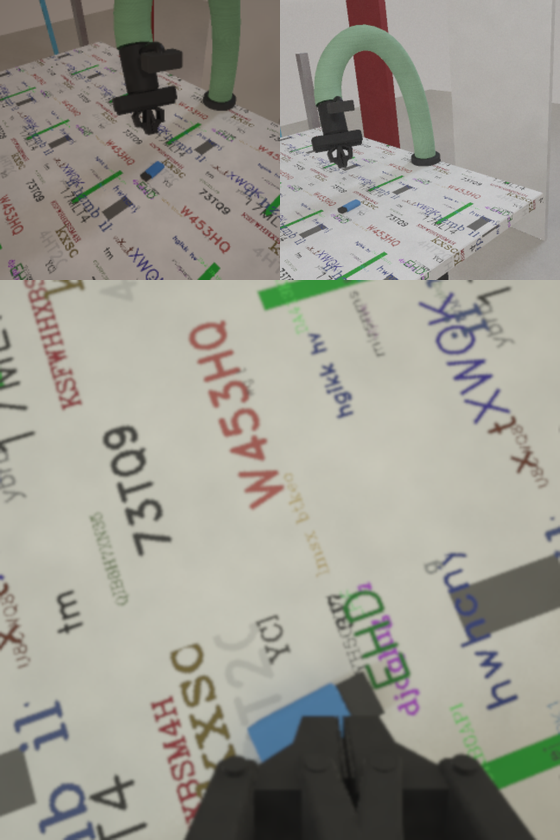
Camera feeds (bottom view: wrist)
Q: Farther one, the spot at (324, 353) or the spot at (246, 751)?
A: spot at (324, 353)
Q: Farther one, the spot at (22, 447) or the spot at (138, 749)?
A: spot at (22, 447)
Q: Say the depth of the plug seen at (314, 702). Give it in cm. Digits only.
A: 21.1
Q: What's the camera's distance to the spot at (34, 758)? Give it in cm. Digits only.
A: 21.9
